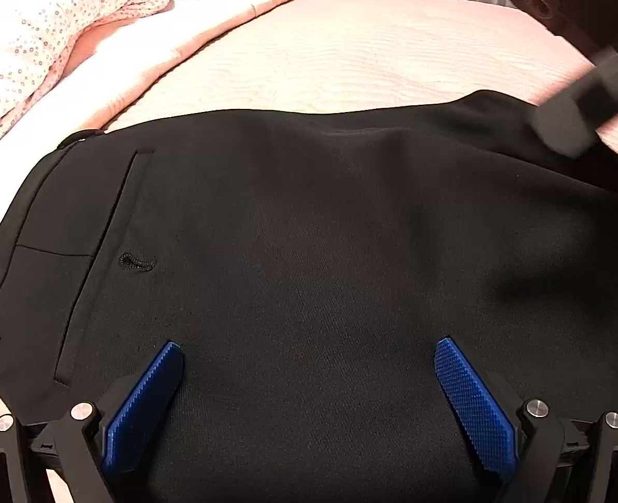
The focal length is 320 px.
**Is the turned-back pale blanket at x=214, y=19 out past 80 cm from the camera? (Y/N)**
N

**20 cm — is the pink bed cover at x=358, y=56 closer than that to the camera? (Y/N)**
N

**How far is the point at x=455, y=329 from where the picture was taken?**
11.1 cm

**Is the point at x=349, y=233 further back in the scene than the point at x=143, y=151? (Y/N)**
N

